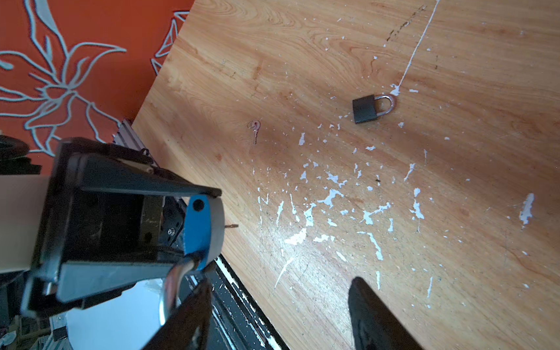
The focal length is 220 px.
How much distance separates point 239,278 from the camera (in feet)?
1.206

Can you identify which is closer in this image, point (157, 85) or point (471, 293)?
point (471, 293)

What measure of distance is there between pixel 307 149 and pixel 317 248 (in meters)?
0.136

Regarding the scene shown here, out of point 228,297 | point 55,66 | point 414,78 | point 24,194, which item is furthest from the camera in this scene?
point 55,66

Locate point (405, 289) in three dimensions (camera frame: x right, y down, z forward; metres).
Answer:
(0.140, 0.120, 0.251)

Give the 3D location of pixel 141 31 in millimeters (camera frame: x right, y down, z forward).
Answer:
(-362, -352, 560)

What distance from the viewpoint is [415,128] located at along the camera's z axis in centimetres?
26.7

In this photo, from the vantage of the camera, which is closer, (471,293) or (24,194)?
(24,194)

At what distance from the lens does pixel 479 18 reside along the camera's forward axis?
24.8cm

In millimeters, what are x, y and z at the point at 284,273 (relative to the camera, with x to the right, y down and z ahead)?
(6, 133, 326)

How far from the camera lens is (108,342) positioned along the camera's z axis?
0.510m

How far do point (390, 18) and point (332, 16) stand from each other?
0.092 meters

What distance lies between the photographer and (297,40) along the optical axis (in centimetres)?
37.4

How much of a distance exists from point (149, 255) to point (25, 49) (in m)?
0.601

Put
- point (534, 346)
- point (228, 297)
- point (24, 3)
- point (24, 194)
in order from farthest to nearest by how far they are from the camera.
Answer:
point (24, 3) > point (228, 297) > point (534, 346) > point (24, 194)

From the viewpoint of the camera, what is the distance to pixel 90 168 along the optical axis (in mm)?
133

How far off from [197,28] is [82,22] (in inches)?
9.68

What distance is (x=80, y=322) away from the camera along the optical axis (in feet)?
1.911

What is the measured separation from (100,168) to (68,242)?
4.3cm

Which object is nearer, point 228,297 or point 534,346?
point 534,346

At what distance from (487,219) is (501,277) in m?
0.051

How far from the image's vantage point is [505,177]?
0.221 m

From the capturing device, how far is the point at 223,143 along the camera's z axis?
426mm
